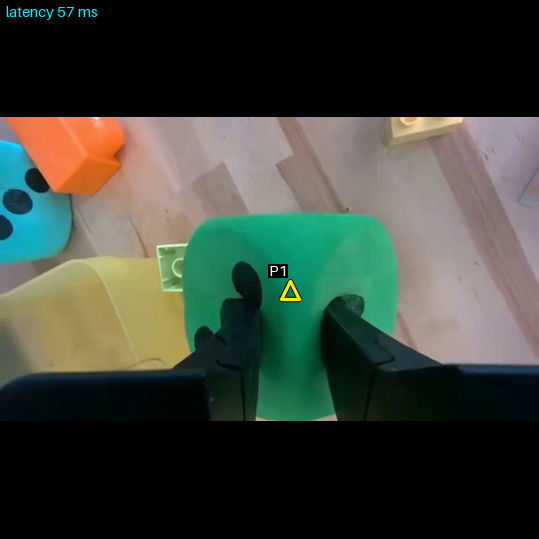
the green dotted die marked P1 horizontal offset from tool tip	Left by 3 millimetres
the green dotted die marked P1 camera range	88 millimetres
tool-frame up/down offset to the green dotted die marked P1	Up by 18 millimetres
